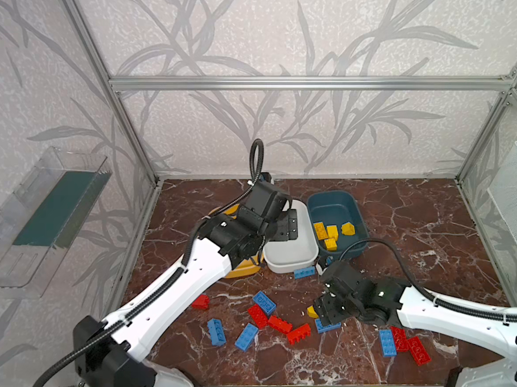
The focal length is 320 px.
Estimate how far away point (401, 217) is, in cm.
111.4
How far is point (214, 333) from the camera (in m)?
0.835
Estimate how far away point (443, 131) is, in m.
1.127
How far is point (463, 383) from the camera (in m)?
0.632
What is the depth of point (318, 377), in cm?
79.9
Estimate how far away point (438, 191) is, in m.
1.190
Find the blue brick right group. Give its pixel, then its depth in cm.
(387, 340), 83.9 cm
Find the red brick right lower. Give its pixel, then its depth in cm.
(420, 354), 81.3 cm
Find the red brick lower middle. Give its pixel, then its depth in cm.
(298, 335), 83.9 cm
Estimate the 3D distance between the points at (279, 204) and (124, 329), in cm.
29.7
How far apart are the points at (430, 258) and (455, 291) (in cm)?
12.1
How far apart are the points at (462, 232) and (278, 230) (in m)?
0.712
